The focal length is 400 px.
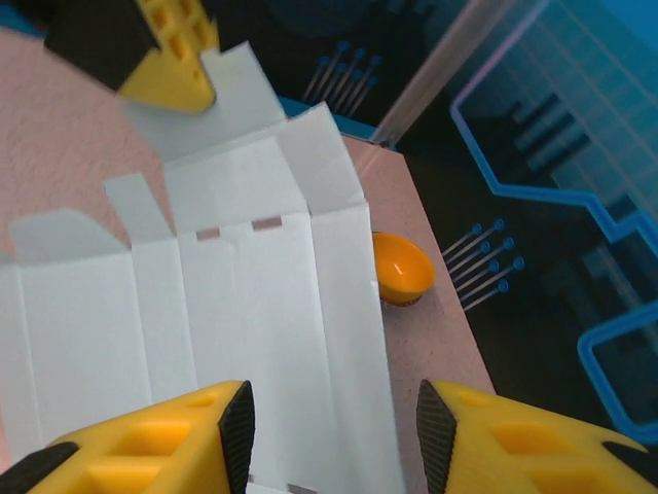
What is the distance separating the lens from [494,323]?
0.631m

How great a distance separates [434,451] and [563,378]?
551 millimetres

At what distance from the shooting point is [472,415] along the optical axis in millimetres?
71

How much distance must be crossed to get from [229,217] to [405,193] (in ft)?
1.994

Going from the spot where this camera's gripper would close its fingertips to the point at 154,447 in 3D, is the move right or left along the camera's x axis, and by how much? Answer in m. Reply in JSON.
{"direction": "left", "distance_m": 0.033}

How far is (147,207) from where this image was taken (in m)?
0.244

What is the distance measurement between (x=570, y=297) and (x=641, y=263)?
3.65 inches

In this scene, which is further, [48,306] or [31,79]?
[31,79]

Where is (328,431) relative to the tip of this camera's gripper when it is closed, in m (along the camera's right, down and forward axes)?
(-0.002, 0.052, 0.100)

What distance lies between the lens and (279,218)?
20.8 centimetres

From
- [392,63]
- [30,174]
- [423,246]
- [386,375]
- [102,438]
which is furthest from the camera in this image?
[392,63]

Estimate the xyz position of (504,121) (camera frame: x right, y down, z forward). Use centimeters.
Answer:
(28.9, -21.4, 66.4)

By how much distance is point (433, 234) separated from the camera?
2.511ft

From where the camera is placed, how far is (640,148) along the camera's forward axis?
49.0cm

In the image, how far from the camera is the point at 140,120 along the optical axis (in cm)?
21.3

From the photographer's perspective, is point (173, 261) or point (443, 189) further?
point (443, 189)

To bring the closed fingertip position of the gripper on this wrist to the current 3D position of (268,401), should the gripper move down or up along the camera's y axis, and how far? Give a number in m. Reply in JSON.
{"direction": "down", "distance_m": 0.046}

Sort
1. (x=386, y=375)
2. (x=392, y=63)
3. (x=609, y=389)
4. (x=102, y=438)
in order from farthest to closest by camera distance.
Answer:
(x=392, y=63), (x=609, y=389), (x=386, y=375), (x=102, y=438)

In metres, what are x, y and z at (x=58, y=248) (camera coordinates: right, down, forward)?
(-0.187, -0.002, 0.273)

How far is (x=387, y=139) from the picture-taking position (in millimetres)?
897

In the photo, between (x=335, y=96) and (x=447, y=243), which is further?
(x=335, y=96)

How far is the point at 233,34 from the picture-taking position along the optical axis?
665mm

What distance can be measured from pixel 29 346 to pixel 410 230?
0.585 meters

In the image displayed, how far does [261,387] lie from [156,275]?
103 mm

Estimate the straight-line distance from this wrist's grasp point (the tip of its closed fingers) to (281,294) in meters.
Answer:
0.121

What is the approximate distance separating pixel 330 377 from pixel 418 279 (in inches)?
14.91

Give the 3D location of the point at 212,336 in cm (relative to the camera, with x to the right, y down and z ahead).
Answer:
(-7.0, 5.0, 23.7)
